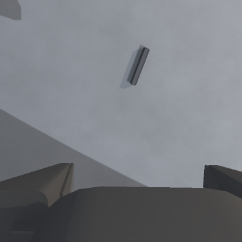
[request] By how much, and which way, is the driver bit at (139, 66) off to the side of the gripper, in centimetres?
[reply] Probably 1.1 centimetres right.
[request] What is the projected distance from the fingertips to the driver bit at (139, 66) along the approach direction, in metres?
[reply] Around 0.155 metres forward.
